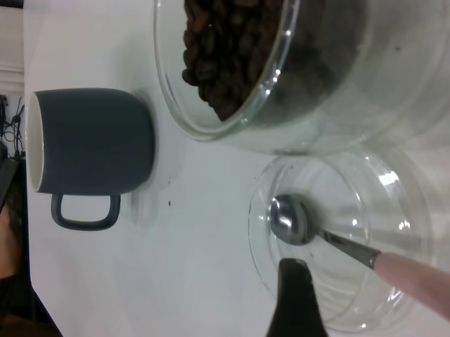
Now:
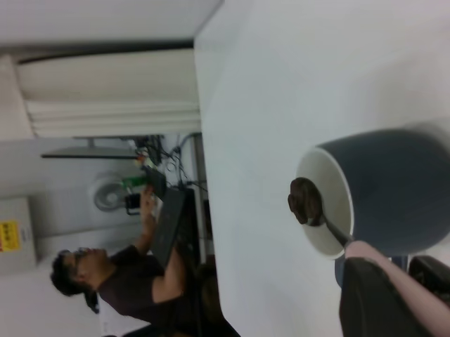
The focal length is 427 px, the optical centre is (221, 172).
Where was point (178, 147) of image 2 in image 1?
[18, 116]
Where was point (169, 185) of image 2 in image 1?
[8, 156]
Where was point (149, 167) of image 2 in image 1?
out of view
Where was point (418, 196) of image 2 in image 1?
[110, 140]
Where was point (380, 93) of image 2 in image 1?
[124, 62]
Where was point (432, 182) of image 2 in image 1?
[125, 131]
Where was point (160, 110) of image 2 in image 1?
out of view
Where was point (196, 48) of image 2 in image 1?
[25, 10]
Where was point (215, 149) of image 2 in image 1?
hidden
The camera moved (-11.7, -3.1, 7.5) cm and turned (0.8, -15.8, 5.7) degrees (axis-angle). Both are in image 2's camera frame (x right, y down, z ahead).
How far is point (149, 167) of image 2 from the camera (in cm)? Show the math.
Same point in image 1: out of view, so can't triangulate
Depth by eye ≈ 197.0 cm
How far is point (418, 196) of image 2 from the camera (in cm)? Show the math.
Same point in image 1: (110, 140)
Lens distortion: small
Without the rotation = (110, 140) rotated by (-0.8, 15.8, -5.7) degrees = (228, 152)
Parallax in x = 228 - 418 = -190 px
Pixels from centre = 228 - 221 = 7 px
Depth = (focal length × move right - pixels from centre × move ahead) / parallax = (427 × (-11.7) - 7 × 7.5) / (-190) = (-4995.9 - 52.5) / (-190) = -5048.4 / (-190) = 26.6 cm
